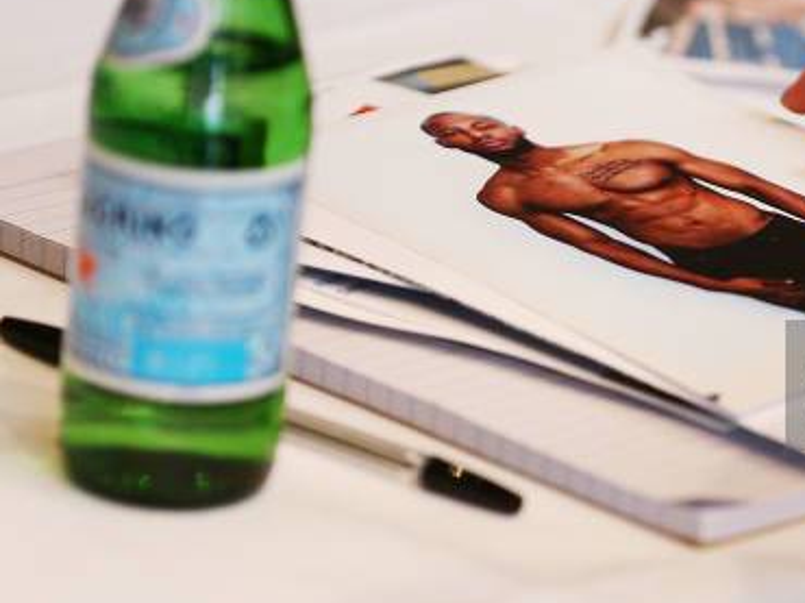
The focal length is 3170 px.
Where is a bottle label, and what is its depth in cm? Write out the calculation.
Pixel: (183, 279)
Opposite edges: (153, 399), (209, 170)
Size in the image = √((209 − 153)² + (399 − 170)²) = 236 px
Actual size ≈ 5.6 cm
Distance = focal length × actual size / size in the image = 3170 × 5.6 / 236 = 75.2 cm
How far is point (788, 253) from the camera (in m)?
0.901
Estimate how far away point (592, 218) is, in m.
0.899
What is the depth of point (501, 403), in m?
0.833
